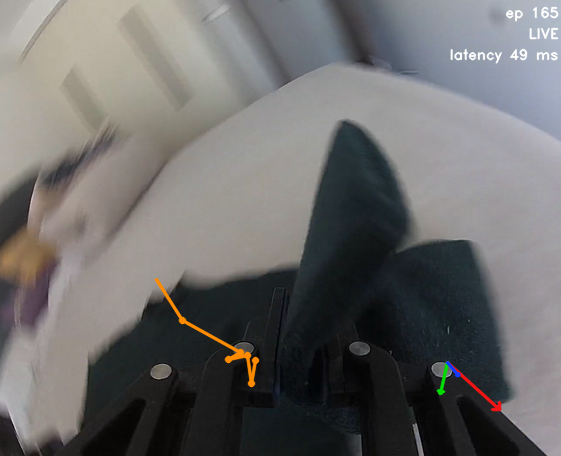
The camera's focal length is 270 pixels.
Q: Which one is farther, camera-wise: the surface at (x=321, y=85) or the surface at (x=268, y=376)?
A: The surface at (x=321, y=85).
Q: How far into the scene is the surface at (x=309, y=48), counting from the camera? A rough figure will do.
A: 101 inches.
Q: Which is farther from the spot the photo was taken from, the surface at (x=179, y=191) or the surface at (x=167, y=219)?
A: The surface at (x=179, y=191).
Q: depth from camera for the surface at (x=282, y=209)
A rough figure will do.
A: 17 inches.
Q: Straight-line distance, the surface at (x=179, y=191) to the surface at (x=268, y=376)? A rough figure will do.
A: 33 inches.
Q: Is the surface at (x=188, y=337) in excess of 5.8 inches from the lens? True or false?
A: True.
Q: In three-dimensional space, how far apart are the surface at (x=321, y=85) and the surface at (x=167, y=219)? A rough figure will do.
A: 26 inches.
